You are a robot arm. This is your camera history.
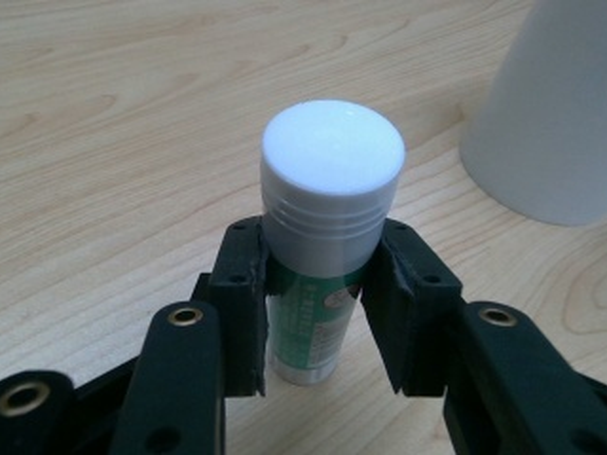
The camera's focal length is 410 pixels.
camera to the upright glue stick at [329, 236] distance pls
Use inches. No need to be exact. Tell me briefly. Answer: The camera is 3 inches from the upright glue stick at [329, 236].
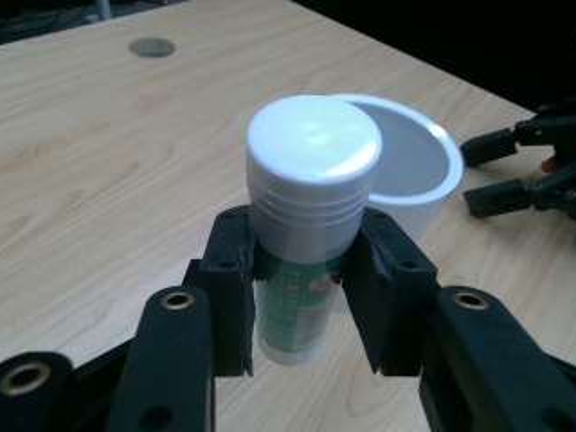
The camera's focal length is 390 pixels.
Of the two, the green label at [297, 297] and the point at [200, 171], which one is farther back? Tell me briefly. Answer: I think the point at [200, 171].
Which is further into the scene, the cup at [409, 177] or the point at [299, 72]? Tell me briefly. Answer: The point at [299, 72] is further away.
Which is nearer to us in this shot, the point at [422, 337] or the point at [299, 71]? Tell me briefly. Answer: The point at [422, 337] is closer.
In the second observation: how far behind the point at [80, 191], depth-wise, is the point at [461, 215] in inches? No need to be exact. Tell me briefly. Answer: It's 2 inches deeper.
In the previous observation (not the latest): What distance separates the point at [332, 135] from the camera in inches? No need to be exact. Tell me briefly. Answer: Its depth is about 3 inches.
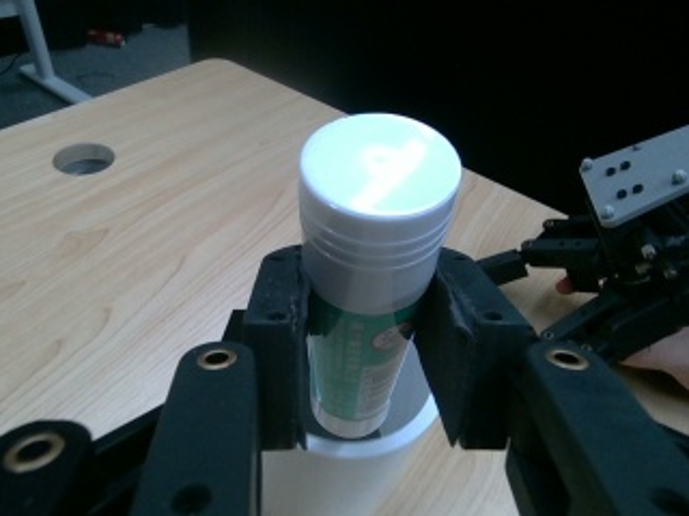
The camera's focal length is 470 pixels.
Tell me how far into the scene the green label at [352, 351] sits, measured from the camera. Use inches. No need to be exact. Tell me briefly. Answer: 4 inches or so.
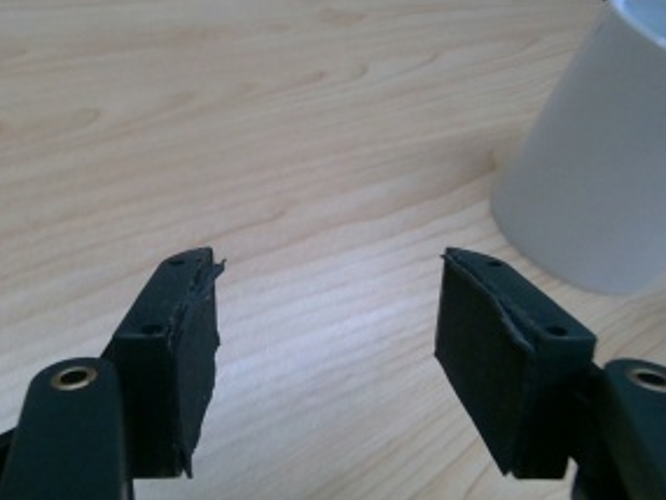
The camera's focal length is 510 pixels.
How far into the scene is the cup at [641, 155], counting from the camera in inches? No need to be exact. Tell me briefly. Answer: Roughly 7 inches from the viewpoint.
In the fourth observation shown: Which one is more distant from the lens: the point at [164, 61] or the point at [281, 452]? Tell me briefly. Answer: The point at [164, 61] is farther.
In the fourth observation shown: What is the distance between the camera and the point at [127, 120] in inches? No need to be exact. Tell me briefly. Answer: The camera is 9 inches from the point at [127, 120].
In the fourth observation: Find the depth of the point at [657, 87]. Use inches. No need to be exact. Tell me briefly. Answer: It's 7 inches away.
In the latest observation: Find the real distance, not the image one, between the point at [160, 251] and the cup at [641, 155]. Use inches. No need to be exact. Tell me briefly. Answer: Just about 7 inches.
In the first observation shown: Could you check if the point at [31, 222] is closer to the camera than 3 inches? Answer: No.
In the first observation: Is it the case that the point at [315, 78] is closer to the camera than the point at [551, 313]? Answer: No.
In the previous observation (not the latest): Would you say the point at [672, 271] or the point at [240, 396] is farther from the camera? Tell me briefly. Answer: The point at [672, 271] lies farther out.
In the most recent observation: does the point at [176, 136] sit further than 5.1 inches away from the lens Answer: Yes.
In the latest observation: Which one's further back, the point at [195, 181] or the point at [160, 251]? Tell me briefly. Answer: It would be the point at [195, 181].
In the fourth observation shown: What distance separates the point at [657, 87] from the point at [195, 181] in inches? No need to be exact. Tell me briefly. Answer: It comes to 7 inches.
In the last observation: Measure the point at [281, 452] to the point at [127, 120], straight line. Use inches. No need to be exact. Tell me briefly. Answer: That's roughly 7 inches.
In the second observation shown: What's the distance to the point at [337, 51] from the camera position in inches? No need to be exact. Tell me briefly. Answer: Maybe 19 inches.
